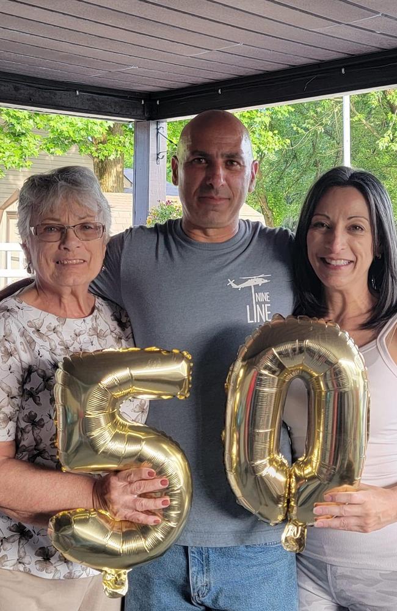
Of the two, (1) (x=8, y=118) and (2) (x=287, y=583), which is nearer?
(2) (x=287, y=583)

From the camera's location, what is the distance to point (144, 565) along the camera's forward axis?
70.4 inches

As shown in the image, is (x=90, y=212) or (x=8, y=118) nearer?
(x=90, y=212)

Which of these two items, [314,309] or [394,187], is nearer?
[314,309]

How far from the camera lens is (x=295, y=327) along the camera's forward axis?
166 centimetres

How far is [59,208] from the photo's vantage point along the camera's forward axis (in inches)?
68.7

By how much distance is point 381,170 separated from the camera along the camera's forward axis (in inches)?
497

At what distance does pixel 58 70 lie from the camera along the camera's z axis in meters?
4.84

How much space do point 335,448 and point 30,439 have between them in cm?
67

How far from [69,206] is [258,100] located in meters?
3.45

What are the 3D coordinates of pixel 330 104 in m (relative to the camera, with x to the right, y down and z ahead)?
(2.26, -3.44, 13.06)

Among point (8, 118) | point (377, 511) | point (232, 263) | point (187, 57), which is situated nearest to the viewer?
point (377, 511)

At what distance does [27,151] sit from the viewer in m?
11.1

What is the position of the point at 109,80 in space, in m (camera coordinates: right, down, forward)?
(-0.61, -1.52, 5.18)

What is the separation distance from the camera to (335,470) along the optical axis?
1653 mm

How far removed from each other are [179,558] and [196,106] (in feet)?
13.2

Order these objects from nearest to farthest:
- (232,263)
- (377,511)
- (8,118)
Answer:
(377,511)
(232,263)
(8,118)

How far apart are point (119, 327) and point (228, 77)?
3.54 metres

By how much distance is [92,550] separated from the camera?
1.63 m

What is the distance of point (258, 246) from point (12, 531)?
0.93 metres

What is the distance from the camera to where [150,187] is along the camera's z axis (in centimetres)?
625

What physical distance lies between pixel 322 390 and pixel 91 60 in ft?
11.4

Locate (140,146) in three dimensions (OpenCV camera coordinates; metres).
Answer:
(-0.46, -1.26, 6.05)
